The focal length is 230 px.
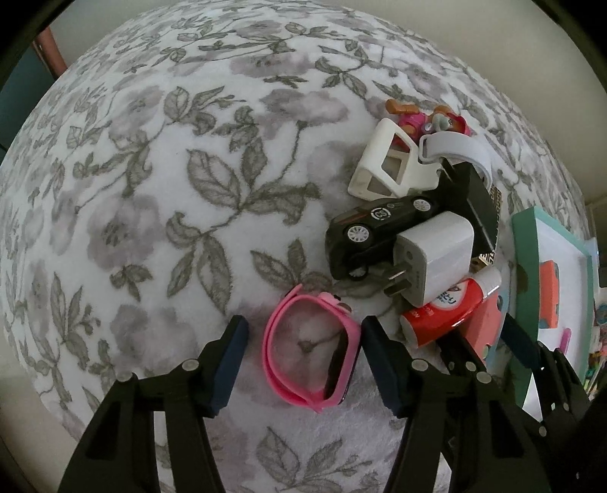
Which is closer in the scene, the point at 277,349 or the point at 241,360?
the point at 241,360

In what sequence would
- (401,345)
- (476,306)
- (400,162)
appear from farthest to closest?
(400,162) → (476,306) → (401,345)

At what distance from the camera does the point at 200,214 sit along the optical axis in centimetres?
13.0

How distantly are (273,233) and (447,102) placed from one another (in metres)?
0.238

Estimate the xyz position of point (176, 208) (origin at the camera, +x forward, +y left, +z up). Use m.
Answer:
(0.129, 0.079, 0.033)

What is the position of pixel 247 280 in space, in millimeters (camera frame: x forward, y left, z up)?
(126, 30, -11)

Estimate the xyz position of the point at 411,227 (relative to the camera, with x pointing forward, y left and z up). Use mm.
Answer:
(110, -56, 17)

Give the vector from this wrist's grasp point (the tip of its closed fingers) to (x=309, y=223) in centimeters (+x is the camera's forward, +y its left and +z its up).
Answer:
(0.5, -0.4, 5.6)

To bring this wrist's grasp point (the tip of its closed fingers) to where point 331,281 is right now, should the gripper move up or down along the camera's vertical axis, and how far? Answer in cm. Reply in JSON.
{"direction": "up", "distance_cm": 2.3}

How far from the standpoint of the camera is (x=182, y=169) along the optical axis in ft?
0.438

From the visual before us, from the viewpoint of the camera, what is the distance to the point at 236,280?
0.411 ft

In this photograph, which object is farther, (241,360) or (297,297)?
(297,297)

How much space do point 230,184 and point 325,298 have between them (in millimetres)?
89

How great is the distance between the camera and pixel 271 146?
0.467 feet

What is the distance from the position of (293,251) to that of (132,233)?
0.107m

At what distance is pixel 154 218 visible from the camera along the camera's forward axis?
0.414 feet

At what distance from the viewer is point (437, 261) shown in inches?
3.93

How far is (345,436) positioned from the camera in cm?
11.4

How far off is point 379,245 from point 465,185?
0.222ft

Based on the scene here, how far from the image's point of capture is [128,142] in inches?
5.25

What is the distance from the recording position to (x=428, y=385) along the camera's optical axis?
0.202 feet

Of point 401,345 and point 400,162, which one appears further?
point 400,162

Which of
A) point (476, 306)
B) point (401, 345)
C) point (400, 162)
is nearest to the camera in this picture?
point (401, 345)

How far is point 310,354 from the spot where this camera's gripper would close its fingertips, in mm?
20

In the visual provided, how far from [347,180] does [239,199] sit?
6.9cm

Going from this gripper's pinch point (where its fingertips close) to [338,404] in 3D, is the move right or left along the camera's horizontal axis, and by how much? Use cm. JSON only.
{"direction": "right", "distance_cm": 2.0}

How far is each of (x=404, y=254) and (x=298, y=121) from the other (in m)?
0.118
